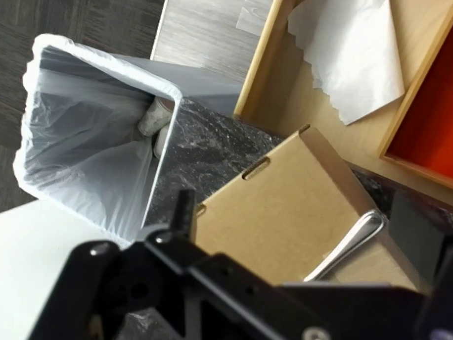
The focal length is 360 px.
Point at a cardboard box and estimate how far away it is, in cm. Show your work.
Position in the image: (281, 215)
Edges: (245, 170), (318, 263)
Apparent size = √((318 - 245)² + (263 - 170)²) = 118 px
Actual size ≈ 12.3 cm
Depth = focal length × actual size / apparent size = 360 × 12.3 / 118 = 37.5 cm
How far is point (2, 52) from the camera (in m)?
1.753
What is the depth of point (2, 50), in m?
1.749
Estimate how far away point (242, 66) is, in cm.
134.0
